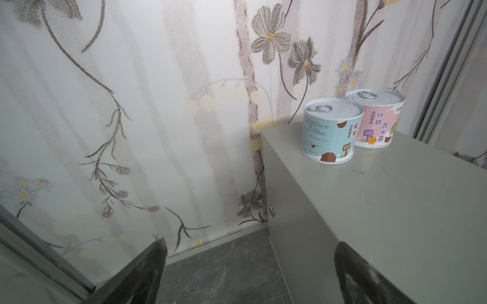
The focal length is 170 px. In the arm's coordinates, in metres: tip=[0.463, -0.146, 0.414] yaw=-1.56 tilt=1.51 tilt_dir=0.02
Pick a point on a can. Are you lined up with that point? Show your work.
Can: pixel (332, 120)
Going straight down, the gripper lands at: (255, 298)
Offset right in the picture ≈ 0.103 m
Offset up in the picture ≈ 0.137 m
Picture right, in the arm's axes = (cos(yaw), sin(yaw)) = (cos(-1.56), sin(-1.56)) = (0.011, -1.000)
Picture up, in the arm's axes = (-sin(yaw), cos(yaw)) = (1.000, 0.011)
Move = offset right × picture right + offset up × picture up = 0.103 × (0.011, -1.000) + 0.137 × (1.000, 0.011) = (0.138, -0.101) m
Goal = tip + move = (0.463, -0.146) + (0.138, -0.101) = (0.601, -0.247) m
Distance to move = √(0.138² + (-0.101)²) = 0.171 m
Lined up (within 0.02 m)? 0.171 ≥ 0.02, so no
